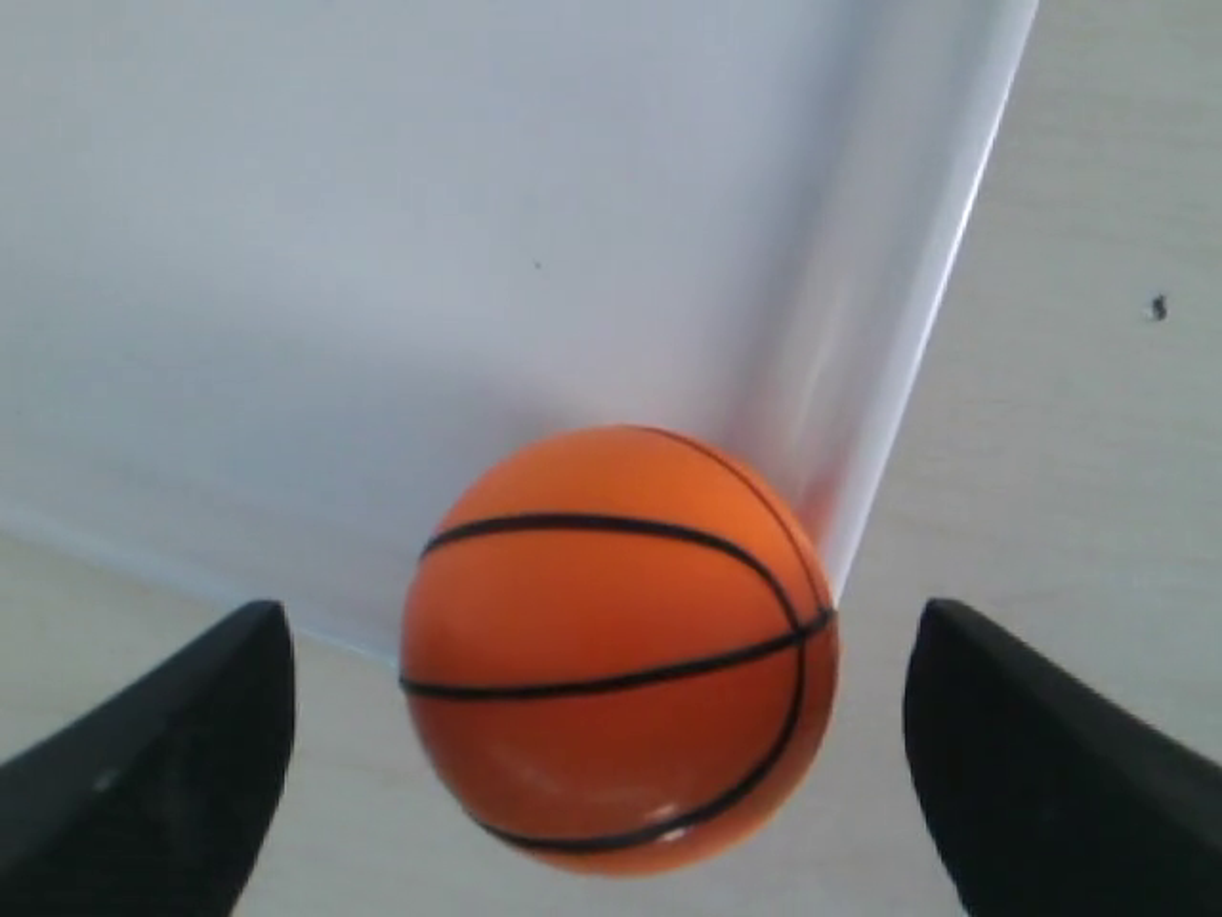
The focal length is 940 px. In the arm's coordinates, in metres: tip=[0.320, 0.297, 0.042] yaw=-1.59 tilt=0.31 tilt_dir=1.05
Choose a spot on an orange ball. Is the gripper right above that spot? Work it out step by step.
Orange ball: pixel (621, 648)
Where the gripper would land: (604, 669)
Offset right in the picture ≈ 0.006 m
Offset up in the picture ≈ 0.009 m
Picture right, in the arm's axes = (cos(yaw), sin(yaw)) = (cos(-1.59), sin(-1.59)) = (-0.019, -1.000)
Picture up, in the arm's axes = (-sin(yaw), cos(yaw)) = (1.000, -0.019)
Move = offset right · picture right + offset up · picture up = 0.006 · (-0.019, -1.000) + 0.009 · (1.000, -0.019) = (0.009, -0.006) m
New position = tip + move = (0.320, 0.297) + (0.009, -0.006) = (0.329, 0.291) m
Length of the move = √(0.009² + (-0.006)²) = 0.011 m
Lined up (within 0.02 m)? 0.011 < 0.02, so yes
